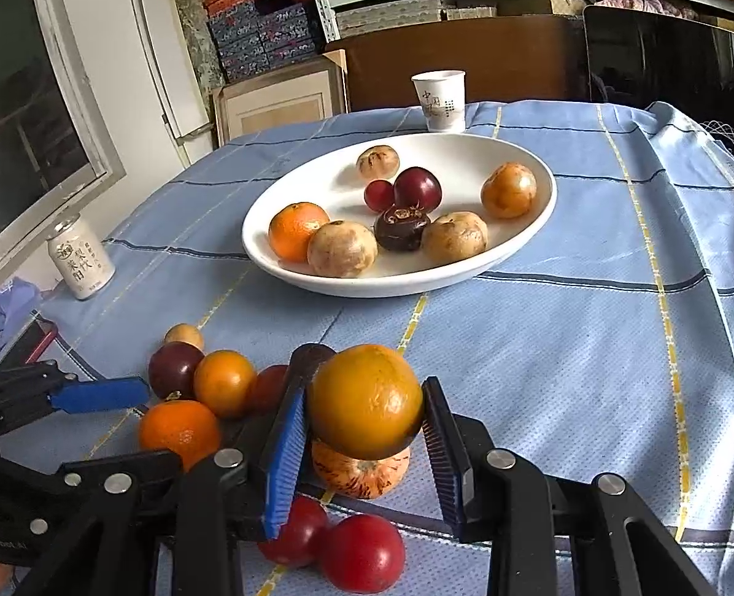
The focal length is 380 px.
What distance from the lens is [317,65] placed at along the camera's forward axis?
4.068 ft

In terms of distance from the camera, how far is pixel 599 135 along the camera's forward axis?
15.61 inches

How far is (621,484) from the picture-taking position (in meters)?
0.06

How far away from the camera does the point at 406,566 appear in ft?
0.41

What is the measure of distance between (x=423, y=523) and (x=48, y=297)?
1.792 ft

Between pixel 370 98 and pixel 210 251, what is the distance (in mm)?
1160

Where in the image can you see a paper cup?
(440, 100)

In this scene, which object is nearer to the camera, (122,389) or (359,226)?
(122,389)

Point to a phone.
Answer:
(36,339)

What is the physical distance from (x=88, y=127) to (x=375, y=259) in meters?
1.49

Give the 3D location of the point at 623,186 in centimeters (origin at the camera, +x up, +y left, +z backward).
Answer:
(10.7, -24.9, -29.4)

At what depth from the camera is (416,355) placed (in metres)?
0.21

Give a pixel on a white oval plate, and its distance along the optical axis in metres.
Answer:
[541,205], 0.244 metres

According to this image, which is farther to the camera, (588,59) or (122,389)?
(588,59)

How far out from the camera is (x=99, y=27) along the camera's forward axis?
895mm

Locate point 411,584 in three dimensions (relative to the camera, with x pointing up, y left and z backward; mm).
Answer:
(-113, -18, -117)

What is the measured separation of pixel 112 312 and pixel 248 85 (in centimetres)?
144.1

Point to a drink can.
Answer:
[78,259]

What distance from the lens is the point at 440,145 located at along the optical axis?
0.38 metres

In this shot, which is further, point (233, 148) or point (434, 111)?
point (233, 148)

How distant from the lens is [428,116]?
473mm
